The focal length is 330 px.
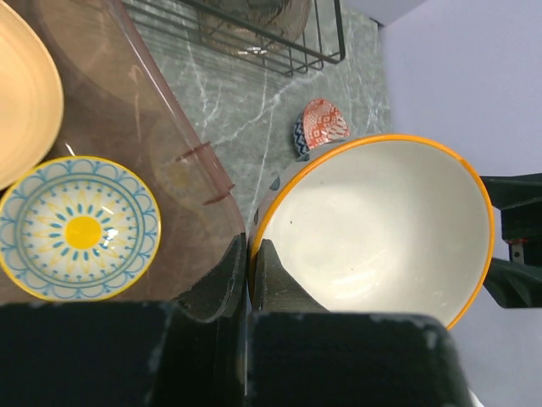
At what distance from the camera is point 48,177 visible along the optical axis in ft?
0.892

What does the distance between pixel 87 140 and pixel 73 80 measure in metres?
0.067

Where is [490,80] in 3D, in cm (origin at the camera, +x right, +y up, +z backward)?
(45.1, 25.4, -66.9)

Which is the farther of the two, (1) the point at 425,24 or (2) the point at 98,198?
(1) the point at 425,24

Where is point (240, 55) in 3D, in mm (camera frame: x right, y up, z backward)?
(-46, 232, -510)

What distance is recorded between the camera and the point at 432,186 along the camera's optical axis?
0.158 metres

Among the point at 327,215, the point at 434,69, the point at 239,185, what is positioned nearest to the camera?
the point at 327,215

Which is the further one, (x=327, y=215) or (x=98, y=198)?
(x=98, y=198)

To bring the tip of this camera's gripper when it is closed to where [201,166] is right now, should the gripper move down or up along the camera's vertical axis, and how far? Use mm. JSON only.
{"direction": "up", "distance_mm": 48}

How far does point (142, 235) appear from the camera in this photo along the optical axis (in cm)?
31.2

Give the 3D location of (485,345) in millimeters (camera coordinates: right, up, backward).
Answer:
(456, -295, -693)

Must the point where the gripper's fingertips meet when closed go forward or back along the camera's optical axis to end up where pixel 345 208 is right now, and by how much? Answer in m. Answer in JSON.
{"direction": "forward", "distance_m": 0.029}

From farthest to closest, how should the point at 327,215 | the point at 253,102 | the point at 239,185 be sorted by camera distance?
the point at 253,102, the point at 239,185, the point at 327,215

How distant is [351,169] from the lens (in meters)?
0.163

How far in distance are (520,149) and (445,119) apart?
0.162 meters

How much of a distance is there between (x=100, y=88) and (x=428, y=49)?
72.0 cm

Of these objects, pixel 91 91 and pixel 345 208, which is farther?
pixel 91 91

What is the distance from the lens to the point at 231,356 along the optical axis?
0.066 metres

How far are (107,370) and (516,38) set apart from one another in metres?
0.849

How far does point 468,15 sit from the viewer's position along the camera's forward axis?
0.695m

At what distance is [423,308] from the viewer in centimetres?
16.9

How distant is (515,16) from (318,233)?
743mm

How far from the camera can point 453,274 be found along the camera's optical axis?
163mm

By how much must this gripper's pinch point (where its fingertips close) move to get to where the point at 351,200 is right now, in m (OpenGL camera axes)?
(0.050, 0.020, -0.028)

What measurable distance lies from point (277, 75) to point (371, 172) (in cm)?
44.5

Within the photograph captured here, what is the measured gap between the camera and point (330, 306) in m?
0.181

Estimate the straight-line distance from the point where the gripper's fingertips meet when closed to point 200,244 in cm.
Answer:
28.9
